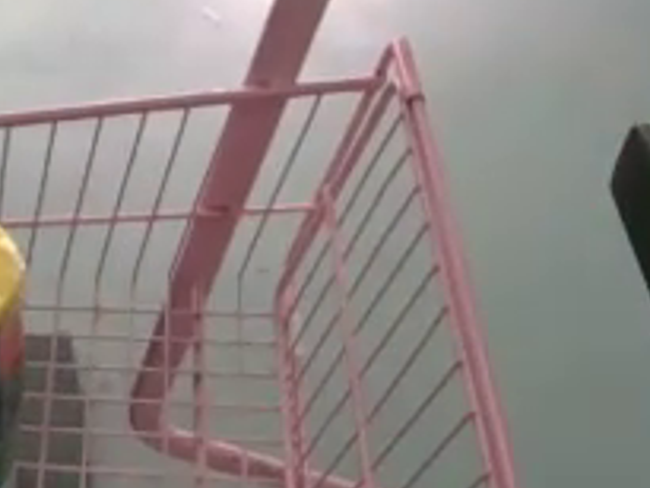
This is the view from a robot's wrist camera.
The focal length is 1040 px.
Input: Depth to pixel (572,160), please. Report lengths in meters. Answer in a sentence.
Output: From the lens, pixel (572,160) is about 1.7 m away.
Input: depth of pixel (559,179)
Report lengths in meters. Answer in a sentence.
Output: Pixel (559,179) lies at roughly 1.7 m from the camera.
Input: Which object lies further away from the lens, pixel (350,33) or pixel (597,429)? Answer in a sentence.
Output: Of pixel (350,33) and pixel (597,429), the one sitting further away is pixel (350,33).
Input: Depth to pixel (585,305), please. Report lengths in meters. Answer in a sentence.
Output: In this image, the depth of pixel (585,305) is roughly 1.5 m.
